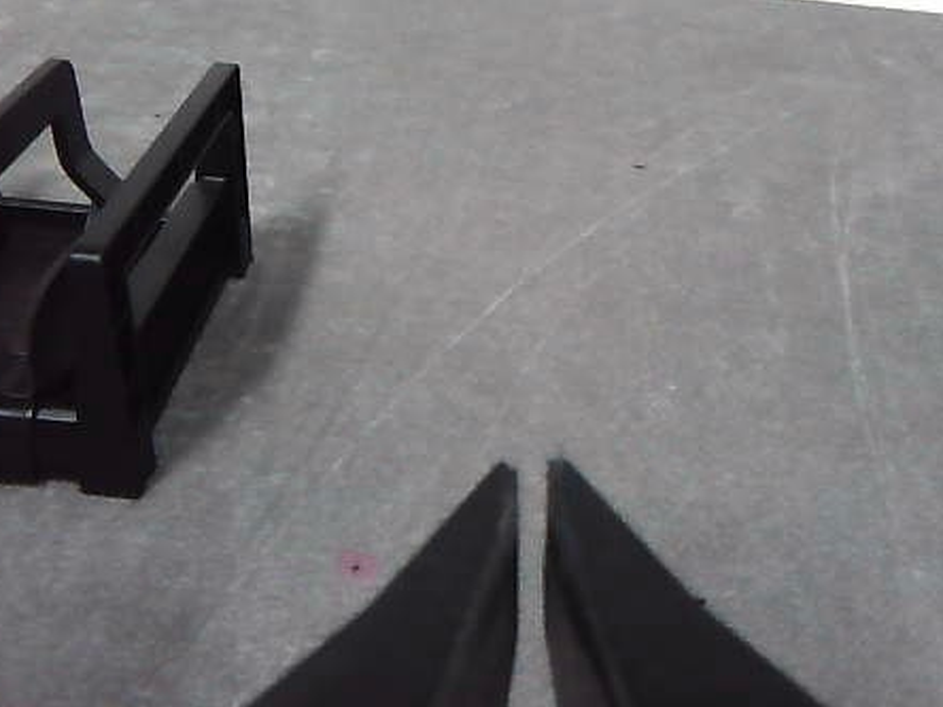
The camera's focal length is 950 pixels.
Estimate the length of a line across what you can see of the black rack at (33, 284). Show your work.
Actual span ≈ 12.7 cm
Edge pixels: (20, 480), (48, 63)
Span in the image = √((48 - 20)² + (480 - 63)²) = 418 px
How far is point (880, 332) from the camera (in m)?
0.364
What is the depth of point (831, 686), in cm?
23.6
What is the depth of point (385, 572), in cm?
25.0
